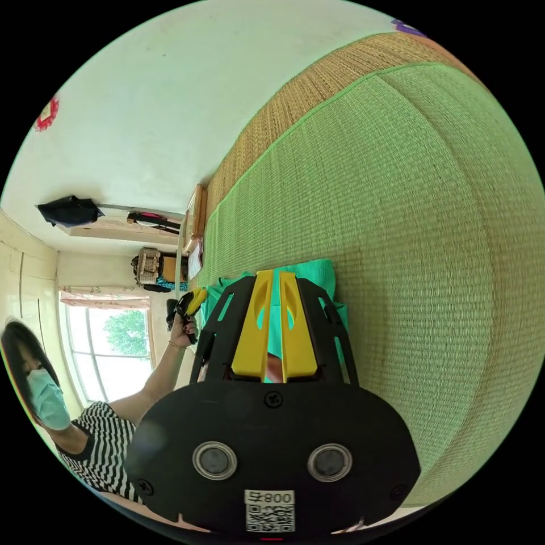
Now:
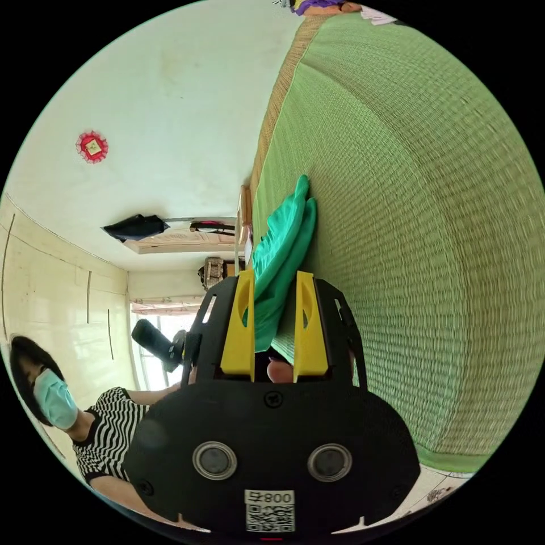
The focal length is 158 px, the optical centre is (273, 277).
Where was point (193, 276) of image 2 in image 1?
[124, 265]
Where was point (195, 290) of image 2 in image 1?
[125, 282]
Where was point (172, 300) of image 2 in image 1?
[101, 291]
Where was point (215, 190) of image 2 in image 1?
[165, 182]
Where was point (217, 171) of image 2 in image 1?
[173, 161]
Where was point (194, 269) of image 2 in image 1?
[126, 257]
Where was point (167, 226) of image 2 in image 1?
[101, 214]
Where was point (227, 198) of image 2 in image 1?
[176, 193]
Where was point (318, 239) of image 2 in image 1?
hidden
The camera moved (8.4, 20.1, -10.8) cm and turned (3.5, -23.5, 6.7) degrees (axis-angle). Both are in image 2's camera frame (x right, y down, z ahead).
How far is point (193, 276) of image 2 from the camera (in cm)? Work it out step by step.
Same point in image 1: (124, 265)
Lens distortion: too large to triangulate
Depth by eye ~ 291.9 cm
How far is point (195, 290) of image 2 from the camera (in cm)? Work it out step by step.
Same point in image 1: (125, 282)
Lens distortion: too large to triangulate
Depth by eye ~ 289.2 cm
